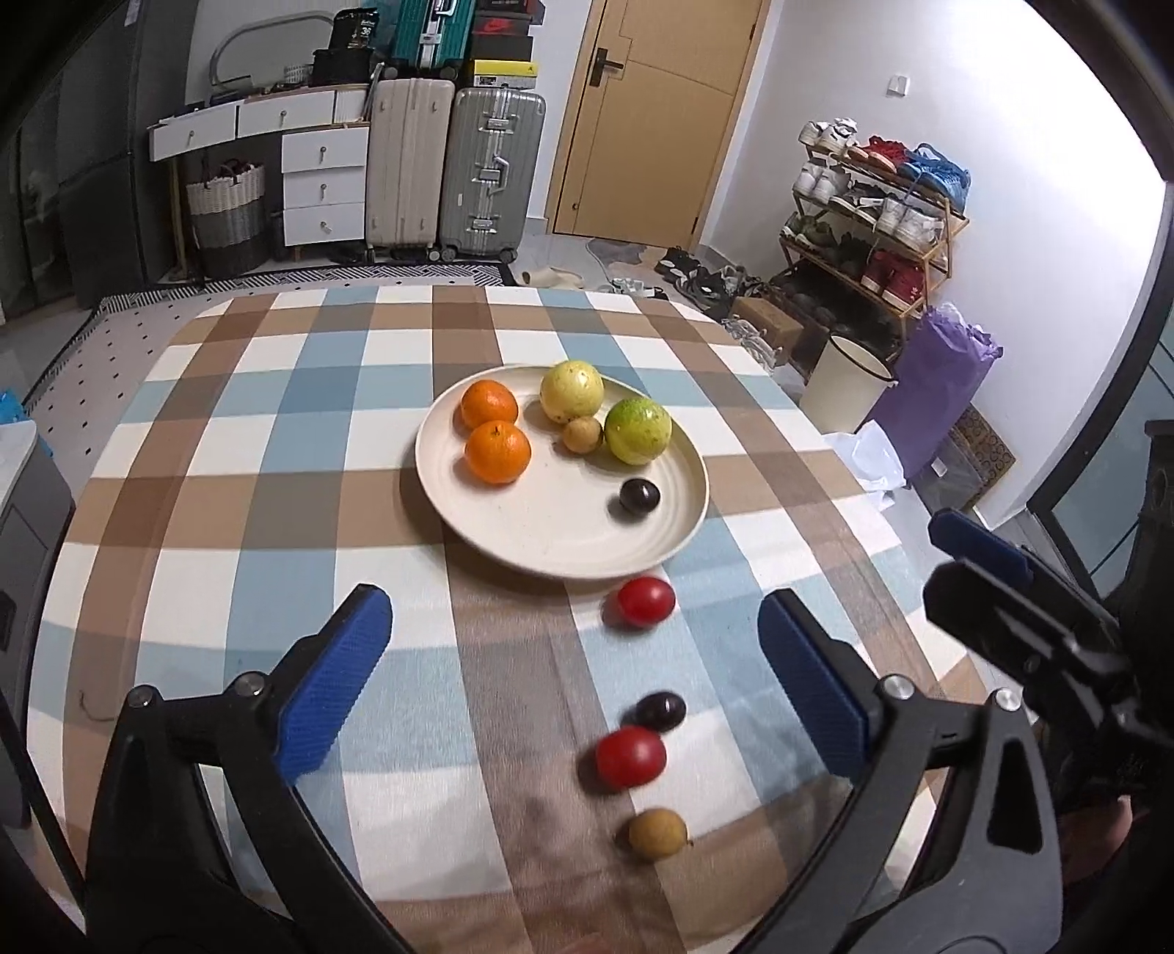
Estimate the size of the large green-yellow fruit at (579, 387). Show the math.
Actual span ≈ 5.4 cm
Endpoints: (540, 399), (602, 381)
Span in the image = √((602 - 540)² + (399 - 381)²) = 65 px
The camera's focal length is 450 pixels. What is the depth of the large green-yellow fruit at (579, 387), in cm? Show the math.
Distance = focal length × actual span / span in the image = 450 × 5.4 / 65 = 37.4 cm
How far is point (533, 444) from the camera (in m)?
0.37
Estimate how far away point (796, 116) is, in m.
1.89
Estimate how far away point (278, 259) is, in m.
1.70
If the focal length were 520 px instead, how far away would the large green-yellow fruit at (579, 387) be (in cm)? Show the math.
Distance = focal length × actual span / span in the image = 520 × 5.4 / 65 = 43.2 cm
